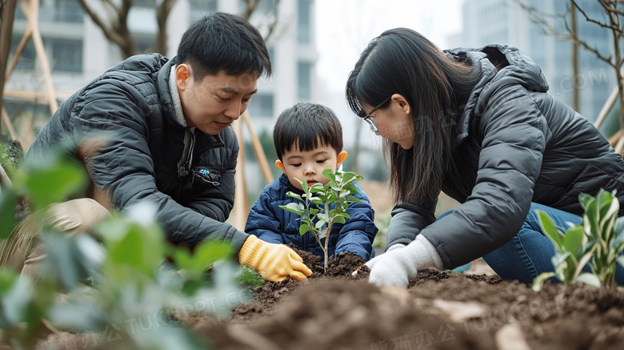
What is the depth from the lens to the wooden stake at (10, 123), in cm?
358.6
